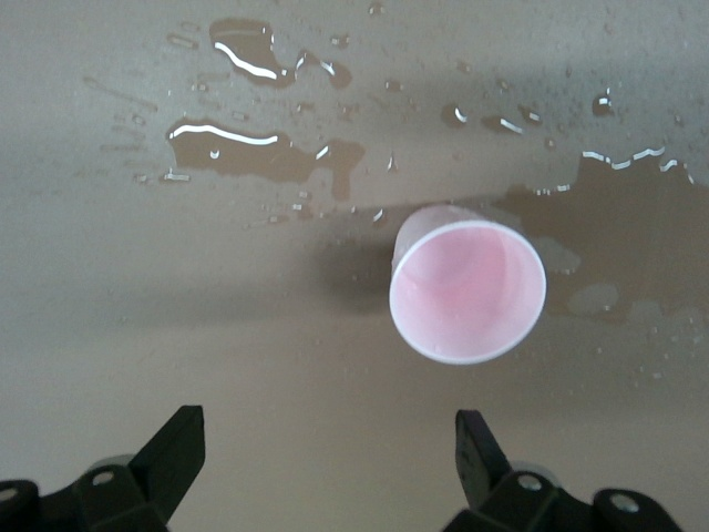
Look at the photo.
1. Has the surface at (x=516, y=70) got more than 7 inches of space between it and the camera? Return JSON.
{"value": true}
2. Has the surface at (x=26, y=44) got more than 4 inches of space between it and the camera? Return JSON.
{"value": true}
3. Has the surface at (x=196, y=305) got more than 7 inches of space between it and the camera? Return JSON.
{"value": true}
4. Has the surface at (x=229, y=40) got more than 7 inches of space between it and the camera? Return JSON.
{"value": true}
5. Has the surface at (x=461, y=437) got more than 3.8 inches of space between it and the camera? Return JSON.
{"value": true}
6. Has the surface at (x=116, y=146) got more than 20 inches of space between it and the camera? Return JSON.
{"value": false}
